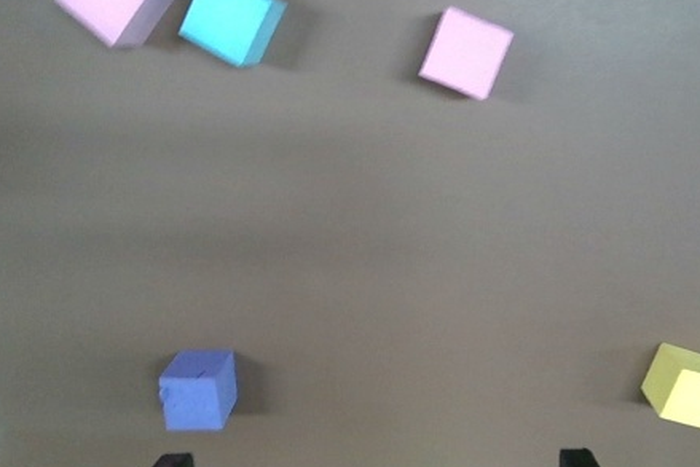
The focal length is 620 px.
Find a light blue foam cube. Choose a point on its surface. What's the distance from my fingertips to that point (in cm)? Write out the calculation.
Where the fingertips would meet: at (379, 461), depth ≈ 16.4 cm
Light blue foam cube: at (198, 381), depth ≈ 61.0 cm
Forward = object depth - fingertip depth = 61.0 - 16.4 = 44.6 cm
Right of the fingertips ≈ -20.9 cm
Down from the fingertips ≈ 8.4 cm
Distance = √(forward² + right² + down²) = √(44.6² + (-20.9)² + 8.4²) = 50.0 cm
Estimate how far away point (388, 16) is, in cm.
57.5
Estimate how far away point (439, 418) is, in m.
0.699
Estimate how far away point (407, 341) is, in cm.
67.1
